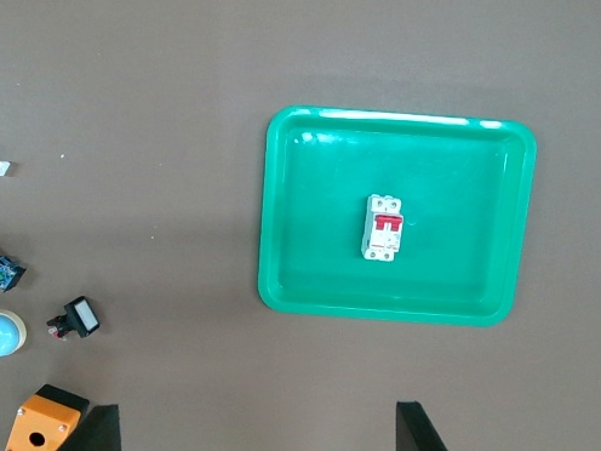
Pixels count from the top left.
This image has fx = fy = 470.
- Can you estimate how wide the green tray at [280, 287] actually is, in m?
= 0.331
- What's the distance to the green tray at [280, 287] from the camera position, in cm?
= 62.9
